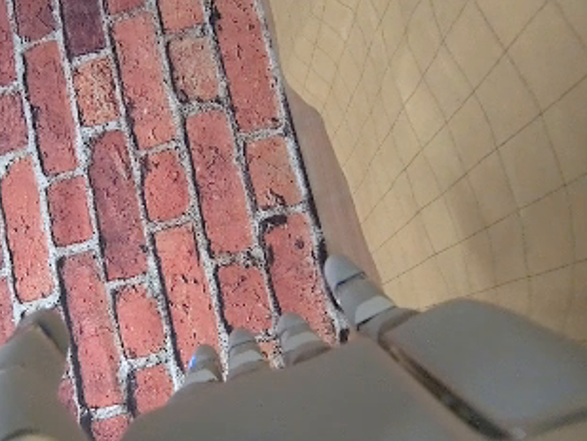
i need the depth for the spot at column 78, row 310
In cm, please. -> 50.3 cm
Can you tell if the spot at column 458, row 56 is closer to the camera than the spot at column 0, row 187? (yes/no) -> Yes
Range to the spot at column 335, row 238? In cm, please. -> 49.5 cm
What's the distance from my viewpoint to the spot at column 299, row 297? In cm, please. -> 54.0 cm
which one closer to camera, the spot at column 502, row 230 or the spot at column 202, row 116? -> The spot at column 502, row 230
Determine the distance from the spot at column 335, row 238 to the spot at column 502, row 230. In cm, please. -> 29.4 cm
